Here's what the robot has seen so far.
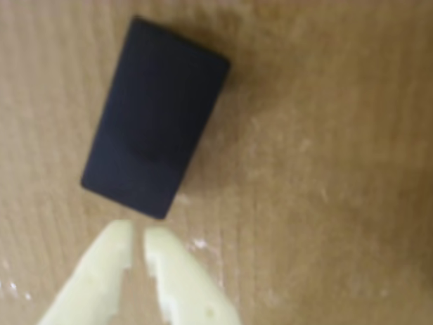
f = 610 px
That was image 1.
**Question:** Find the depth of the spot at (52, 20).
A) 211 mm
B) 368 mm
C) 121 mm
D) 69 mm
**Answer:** C

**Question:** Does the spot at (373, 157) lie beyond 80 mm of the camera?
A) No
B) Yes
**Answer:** B

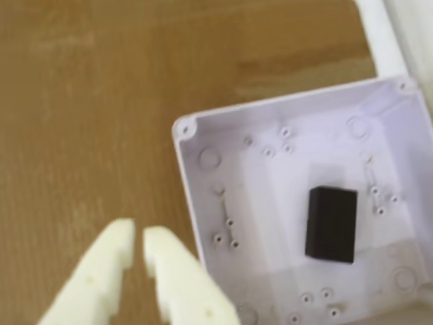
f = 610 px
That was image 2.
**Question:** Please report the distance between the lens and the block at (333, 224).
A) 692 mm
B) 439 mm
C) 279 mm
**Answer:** C

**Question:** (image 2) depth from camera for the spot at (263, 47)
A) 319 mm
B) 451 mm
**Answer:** A

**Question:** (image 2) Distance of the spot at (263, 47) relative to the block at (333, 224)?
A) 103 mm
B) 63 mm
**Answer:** A

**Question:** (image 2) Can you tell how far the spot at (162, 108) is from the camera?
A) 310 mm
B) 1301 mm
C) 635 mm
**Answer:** A

